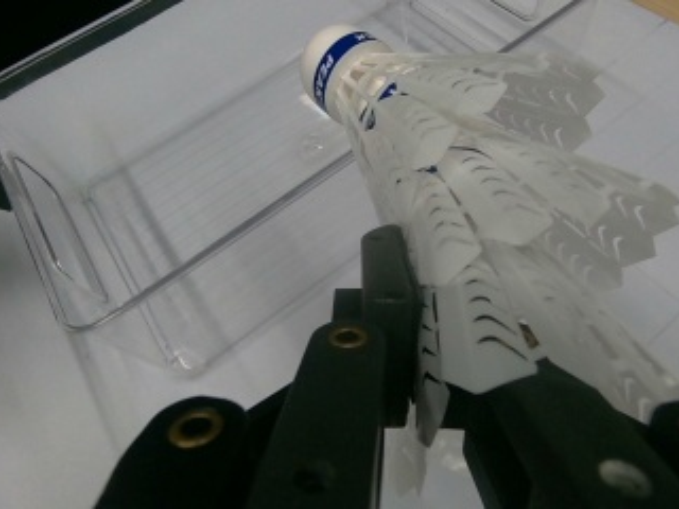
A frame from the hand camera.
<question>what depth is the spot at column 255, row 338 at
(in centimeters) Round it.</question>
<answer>About 23 centimeters from the camera.</answer>
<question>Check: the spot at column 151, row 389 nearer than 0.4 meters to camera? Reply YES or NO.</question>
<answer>YES</answer>
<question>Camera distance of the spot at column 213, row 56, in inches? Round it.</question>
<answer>I'd say 13 inches.</answer>
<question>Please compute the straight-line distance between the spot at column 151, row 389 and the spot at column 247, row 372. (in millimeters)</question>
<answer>47 millimeters</answer>
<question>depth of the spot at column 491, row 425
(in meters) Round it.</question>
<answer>That's 0.06 meters.</answer>
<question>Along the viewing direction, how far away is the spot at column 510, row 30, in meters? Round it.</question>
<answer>0.29 meters, roughly.</answer>
